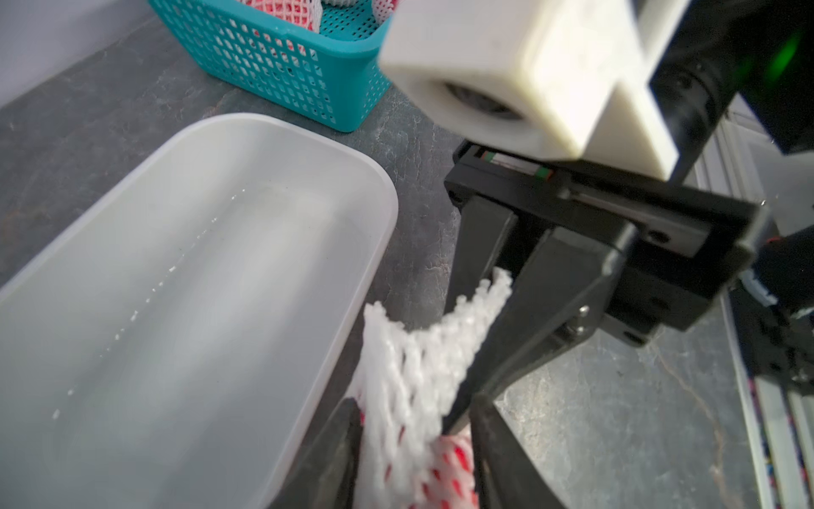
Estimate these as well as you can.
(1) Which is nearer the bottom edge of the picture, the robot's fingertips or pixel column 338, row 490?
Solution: Pixel column 338, row 490.
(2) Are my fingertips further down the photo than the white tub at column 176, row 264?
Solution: Yes.
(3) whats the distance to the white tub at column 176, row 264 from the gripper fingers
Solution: About 215 millimetres.
